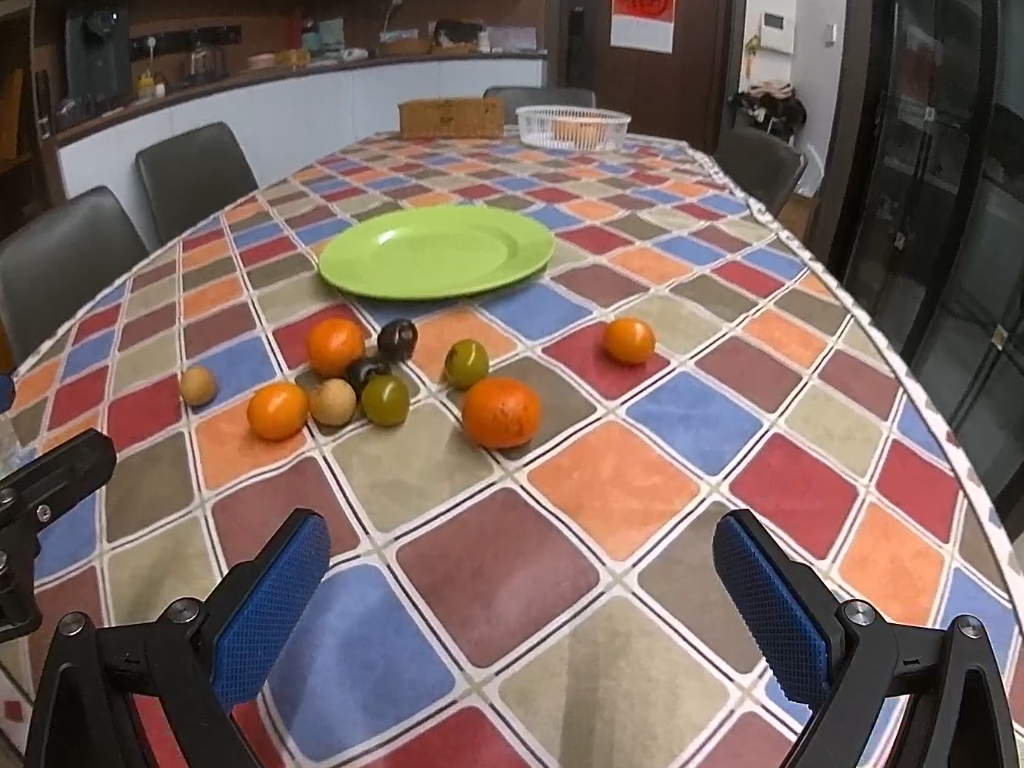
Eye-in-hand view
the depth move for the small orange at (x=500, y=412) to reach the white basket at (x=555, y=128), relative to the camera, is farther
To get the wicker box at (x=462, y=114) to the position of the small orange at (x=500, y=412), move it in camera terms 13.3 cm to the right, 63.4 cm down and 76.4 cm back.
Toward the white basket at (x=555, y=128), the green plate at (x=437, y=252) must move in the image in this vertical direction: up.
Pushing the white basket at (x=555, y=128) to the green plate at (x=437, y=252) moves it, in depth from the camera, closer
